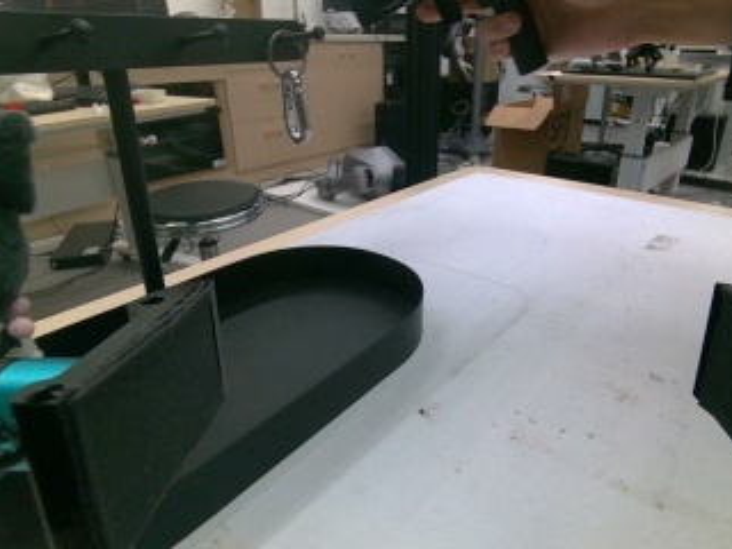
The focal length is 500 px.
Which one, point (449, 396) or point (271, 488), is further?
point (449, 396)

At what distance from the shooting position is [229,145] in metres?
3.01

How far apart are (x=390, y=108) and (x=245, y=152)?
3.279 ft

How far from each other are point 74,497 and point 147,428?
13 millimetres

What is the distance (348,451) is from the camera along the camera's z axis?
24.5 cm

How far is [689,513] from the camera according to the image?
0.659 ft

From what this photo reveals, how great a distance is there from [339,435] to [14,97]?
1.69 meters

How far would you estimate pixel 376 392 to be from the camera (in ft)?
0.93

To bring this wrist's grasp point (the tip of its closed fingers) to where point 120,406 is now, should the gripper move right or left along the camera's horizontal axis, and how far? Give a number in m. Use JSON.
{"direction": "left", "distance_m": 0.049}

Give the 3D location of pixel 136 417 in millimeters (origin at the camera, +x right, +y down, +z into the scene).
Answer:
(-29, 18, 64)

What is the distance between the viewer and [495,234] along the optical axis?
508mm

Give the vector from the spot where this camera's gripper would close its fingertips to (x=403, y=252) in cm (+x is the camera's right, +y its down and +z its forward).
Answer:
(1.6, -2.7, 35.9)

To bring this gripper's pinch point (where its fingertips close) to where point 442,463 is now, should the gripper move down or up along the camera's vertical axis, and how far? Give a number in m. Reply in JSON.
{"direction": "down", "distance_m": 0.084}

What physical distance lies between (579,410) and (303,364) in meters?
0.16

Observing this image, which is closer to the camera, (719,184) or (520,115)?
(520,115)

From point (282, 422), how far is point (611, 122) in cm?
387.3

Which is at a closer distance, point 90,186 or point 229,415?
point 229,415

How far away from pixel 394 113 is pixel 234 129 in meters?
1.04

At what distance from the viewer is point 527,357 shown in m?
0.31

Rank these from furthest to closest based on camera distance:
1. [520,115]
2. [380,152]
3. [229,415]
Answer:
1. [380,152]
2. [520,115]
3. [229,415]

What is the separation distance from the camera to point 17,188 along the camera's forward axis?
0.734ft

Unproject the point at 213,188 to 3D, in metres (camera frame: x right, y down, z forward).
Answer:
(-0.413, -0.235, 1.394)

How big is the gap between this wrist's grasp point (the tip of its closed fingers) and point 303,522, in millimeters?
146

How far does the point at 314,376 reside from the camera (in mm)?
300

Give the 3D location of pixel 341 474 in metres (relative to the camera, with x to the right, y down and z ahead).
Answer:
(-0.011, 0.093, 0.232)

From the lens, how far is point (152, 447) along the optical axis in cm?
6.7

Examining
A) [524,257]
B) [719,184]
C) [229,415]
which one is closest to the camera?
[229,415]
